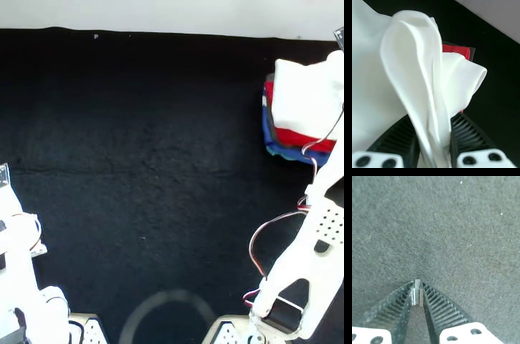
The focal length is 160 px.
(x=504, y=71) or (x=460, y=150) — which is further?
(x=504, y=71)

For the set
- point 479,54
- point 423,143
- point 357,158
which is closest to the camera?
point 357,158

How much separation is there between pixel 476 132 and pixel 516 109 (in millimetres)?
274

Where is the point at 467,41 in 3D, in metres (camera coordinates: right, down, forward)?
(0.058, -0.078, 0.286)

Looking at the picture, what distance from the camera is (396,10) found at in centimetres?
23.0

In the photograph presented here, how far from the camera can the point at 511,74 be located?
333 millimetres

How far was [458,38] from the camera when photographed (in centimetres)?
27.7

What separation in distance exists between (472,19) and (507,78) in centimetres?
13.9

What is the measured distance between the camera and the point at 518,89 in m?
0.34

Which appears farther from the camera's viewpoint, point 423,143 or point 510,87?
point 510,87

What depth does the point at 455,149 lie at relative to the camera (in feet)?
0.28

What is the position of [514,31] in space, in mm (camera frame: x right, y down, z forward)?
(166, -112, 329)

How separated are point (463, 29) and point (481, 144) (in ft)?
0.79

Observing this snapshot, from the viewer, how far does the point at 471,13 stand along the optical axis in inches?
11.72

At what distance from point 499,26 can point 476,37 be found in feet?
0.23

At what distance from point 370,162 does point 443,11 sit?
0.25 meters

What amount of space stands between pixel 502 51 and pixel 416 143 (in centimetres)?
29.6

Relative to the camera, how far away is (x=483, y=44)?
0.998 ft

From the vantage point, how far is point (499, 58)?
32.0 cm

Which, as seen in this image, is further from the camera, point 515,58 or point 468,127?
point 515,58

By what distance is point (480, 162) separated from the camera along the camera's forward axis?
7.2 centimetres

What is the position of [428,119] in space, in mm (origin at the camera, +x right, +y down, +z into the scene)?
(-5, 23, 103)

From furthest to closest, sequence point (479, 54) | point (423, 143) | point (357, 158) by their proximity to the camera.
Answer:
point (479, 54) → point (423, 143) → point (357, 158)
